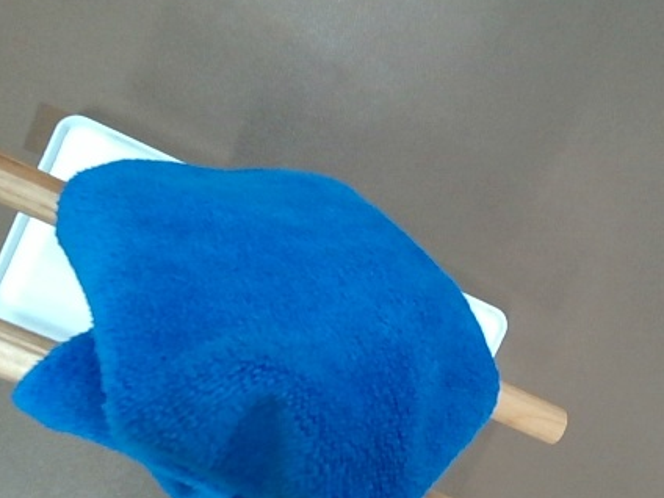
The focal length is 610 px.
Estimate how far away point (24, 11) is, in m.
0.277
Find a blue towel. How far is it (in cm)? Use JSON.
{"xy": [282, 354], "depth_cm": 15.4}
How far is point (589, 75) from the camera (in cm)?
32.2
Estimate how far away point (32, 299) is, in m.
0.290
